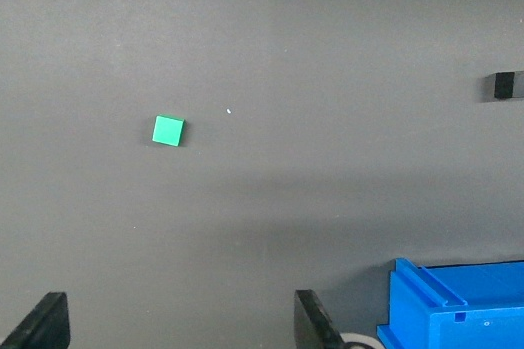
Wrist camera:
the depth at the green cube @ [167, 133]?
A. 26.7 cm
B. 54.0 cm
B. 54.0 cm
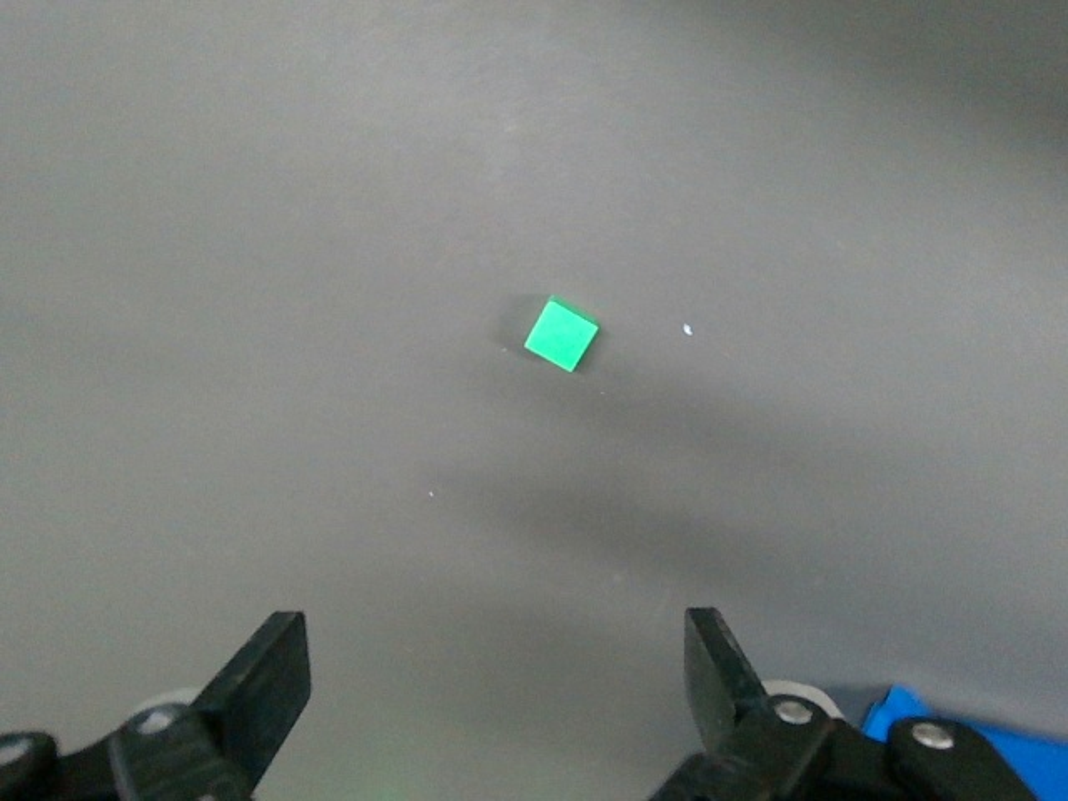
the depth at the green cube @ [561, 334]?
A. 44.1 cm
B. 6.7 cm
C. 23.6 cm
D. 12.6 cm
A. 44.1 cm
